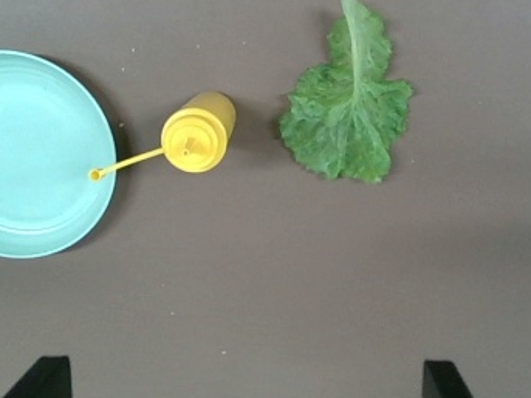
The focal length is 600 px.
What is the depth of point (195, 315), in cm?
61.3
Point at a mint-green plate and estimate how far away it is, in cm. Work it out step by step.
Location: (6, 137)
Opposite edges: (10, 51), (10, 256)
Size in the image = 256 - 51 = 205 px
Physical size ≈ 19.7 cm
Distance = focal length × physical size / size in the image = 600 × 19.7 / 205 = 57.7 cm
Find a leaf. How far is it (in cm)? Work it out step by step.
Location: (344, 118)
Opposite edges: (317, 172), (389, 38)
Size in the image = √((389 - 317)² + (172 - 38)²) = 152 px
Physical size ≈ 14.0 cm
Distance = focal length × physical size / size in the image = 600 × 14.0 / 152 = 55.3 cm
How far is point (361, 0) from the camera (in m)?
0.547
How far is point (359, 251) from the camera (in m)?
0.596
